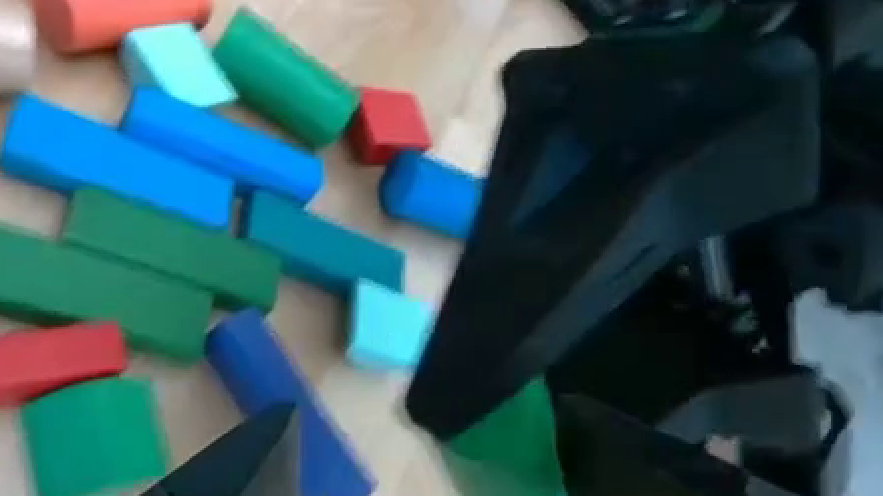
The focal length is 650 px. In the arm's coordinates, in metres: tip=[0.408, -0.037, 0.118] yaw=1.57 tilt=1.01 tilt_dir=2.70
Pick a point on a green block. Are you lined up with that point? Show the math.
Green block: at (30, 278)
Going straight down, the gripper lands at: (422, 424)
Error right in the picture ~ -0.058 m
Error up in the picture ~ 0.063 m
Picture right, in the arm's axes = (cos(yaw), sin(yaw)) = (cos(1.57), sin(1.57)) = (0.001, 1.000)
Picture up, in the arm's axes = (-sin(yaw), cos(yaw)) = (-1.000, 0.001)
Move = error right * picture right + error up * picture up = -0.058 * (0.001, 1.000) + 0.063 * (-1.000, 0.001) = (-0.063, -0.058) m
Goal = tip + move = (0.408, -0.037) + (-0.063, -0.058) = (0.345, -0.095) m
Length of the move = sqrt((-0.063)**2 + (-0.058)**2) = 0.086 m
Lined up (within 0.02 m)? 0.086 >= 0.02, so no
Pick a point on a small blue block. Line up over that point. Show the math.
Small blue block: at (66, 151)
Going straight down, the gripper lands at: (422, 424)
Error right in the picture ~ -0.059 m
Error up in the picture ~ 0.109 m
Picture right, in the arm's axes = (cos(yaw), sin(yaw)) = (cos(1.57), sin(1.57)) = (0.001, 1.000)
Picture up, in the arm's axes = (-sin(yaw), cos(yaw)) = (-1.000, 0.001)
Move = error right * picture right + error up * picture up = -0.059 * (0.001, 1.000) + 0.109 * (-1.000, 0.001) = (-0.109, -0.059) m
Goal = tip + move = (0.408, -0.037) + (-0.109, -0.059) = (0.299, -0.096) m
Length of the move = sqrt((-0.109)**2 + (-0.059)**2) = 0.124 m
Lined up to begin with (within 0.02 m)? 0.124 >= 0.02, so no
